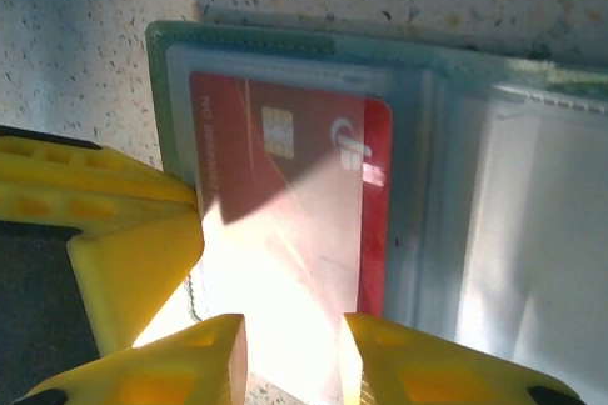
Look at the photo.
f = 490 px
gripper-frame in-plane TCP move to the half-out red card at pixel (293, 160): right: 0 cm and up: 2 cm
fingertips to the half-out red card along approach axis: 3 cm
